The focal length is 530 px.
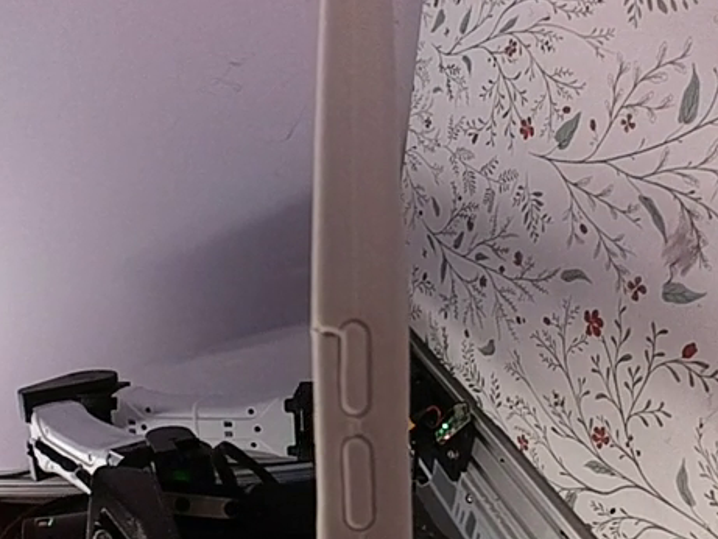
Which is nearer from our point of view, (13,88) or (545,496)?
(545,496)

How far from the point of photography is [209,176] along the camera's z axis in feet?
2.06

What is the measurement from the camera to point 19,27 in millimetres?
487

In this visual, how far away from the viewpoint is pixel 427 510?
562 mm

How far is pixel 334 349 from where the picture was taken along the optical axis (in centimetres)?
6.9

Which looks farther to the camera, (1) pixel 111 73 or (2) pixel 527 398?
(1) pixel 111 73

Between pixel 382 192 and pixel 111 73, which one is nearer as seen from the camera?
pixel 382 192

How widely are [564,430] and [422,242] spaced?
11.05 inches

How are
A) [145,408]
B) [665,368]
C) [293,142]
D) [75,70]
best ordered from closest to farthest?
[665,368] < [145,408] < [75,70] < [293,142]

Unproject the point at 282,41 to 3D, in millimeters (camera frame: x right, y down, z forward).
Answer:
(-92, -276, 599)

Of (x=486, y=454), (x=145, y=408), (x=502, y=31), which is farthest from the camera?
(x=145, y=408)

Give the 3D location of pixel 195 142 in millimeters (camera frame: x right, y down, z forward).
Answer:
(-196, -154, 608)

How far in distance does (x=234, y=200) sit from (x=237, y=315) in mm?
157

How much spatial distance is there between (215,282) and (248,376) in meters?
0.15

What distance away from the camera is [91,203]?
58.8cm

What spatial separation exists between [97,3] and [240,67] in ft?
0.63

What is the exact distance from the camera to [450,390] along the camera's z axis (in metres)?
0.52

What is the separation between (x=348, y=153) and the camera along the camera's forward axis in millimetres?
75

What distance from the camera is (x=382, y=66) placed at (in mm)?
80

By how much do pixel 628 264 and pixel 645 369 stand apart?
0.07 m

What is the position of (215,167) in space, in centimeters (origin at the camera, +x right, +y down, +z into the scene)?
(-17.5, -12.6, 62.7)

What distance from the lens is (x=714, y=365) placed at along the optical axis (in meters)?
0.24
